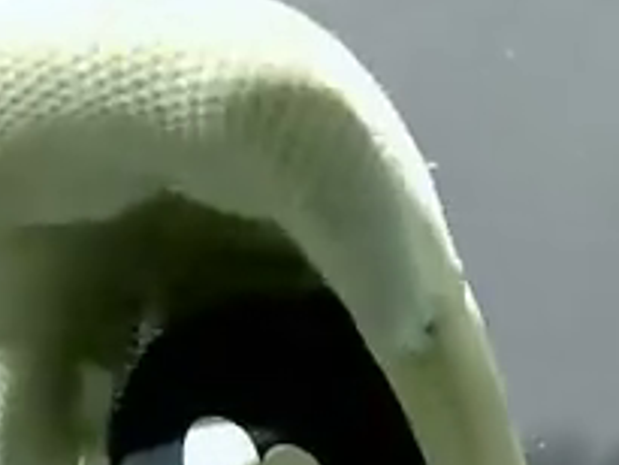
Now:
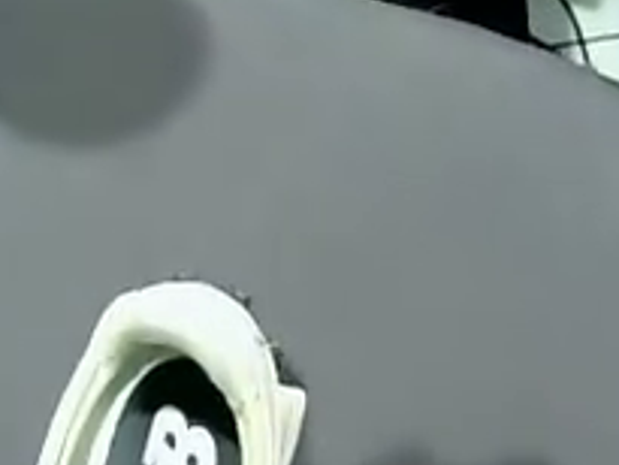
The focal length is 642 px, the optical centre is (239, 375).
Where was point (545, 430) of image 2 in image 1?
out of view
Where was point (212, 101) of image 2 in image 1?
out of view
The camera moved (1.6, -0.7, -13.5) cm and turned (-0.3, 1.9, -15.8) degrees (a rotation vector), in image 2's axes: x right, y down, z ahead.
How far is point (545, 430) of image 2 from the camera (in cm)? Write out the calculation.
Same point in image 1: out of view, so can't triangulate
Estimated depth: about 28.9 cm
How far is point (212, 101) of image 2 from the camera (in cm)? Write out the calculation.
Same point in image 1: out of view, so can't triangulate
Estimated depth: about 32.0 cm
